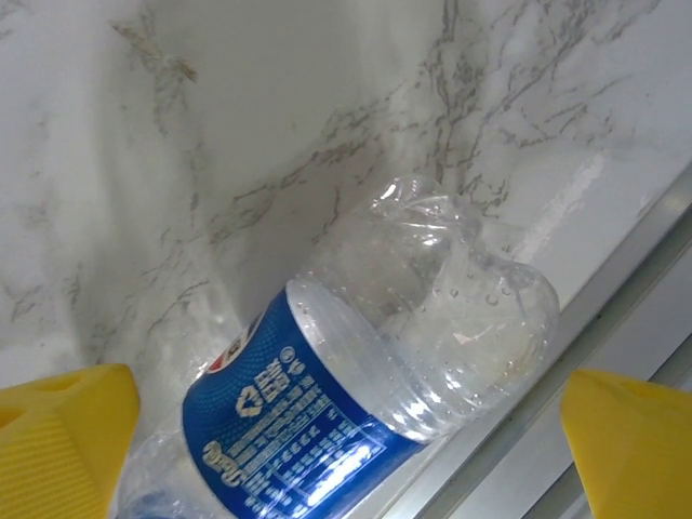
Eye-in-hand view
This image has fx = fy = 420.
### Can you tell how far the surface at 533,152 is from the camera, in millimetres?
Somewhere near 139mm.

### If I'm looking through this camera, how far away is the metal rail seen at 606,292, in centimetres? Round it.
That's 14cm.

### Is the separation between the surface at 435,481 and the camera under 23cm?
Yes.

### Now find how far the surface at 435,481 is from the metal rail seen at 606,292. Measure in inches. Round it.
The distance is about 3in.

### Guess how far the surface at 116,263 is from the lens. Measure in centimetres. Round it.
Maybe 15cm.

